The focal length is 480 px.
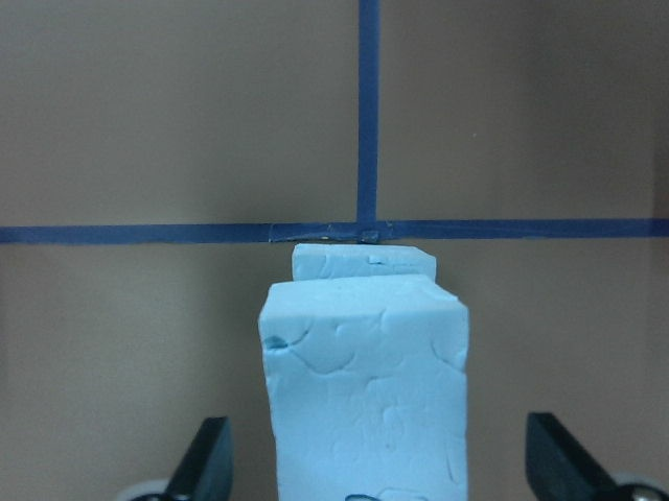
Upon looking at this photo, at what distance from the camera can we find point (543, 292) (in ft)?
0.860

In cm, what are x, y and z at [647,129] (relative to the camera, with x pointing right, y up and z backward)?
(16.4, 6.4, -25.7)

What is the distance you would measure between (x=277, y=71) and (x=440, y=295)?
0.476ft

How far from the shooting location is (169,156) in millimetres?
251

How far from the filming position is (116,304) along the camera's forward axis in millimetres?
256

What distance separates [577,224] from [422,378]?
0.479ft

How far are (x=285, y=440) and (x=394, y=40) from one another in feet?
0.650

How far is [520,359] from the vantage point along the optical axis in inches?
10.45

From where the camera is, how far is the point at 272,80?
0.818 feet

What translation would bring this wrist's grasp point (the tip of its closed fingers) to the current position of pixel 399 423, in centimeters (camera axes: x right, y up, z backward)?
(0.9, -0.2, -0.9)

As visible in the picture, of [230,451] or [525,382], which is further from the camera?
[525,382]

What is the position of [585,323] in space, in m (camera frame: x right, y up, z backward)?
(0.135, -0.040, -0.265)

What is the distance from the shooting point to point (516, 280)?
10.27 inches

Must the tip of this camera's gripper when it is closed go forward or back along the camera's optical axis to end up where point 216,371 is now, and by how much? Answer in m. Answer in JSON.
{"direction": "forward", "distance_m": 0.100}

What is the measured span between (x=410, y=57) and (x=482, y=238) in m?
0.102

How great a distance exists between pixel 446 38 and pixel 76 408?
278 mm

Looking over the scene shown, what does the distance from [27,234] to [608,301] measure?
1.023 feet

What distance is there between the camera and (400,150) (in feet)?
0.831

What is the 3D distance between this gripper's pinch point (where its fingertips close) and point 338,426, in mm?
15

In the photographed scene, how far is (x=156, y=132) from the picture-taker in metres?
0.250

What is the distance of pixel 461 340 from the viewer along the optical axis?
0.576ft

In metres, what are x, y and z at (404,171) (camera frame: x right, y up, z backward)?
(0.034, 0.041, -0.254)

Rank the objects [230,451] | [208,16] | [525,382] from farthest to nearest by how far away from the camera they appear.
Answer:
1. [525,382]
2. [208,16]
3. [230,451]

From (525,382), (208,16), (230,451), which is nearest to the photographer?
(230,451)

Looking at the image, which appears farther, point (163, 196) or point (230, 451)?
point (163, 196)

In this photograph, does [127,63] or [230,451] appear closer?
[230,451]

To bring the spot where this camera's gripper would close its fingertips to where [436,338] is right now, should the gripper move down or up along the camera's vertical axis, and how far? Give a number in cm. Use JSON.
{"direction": "up", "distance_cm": 2.7}
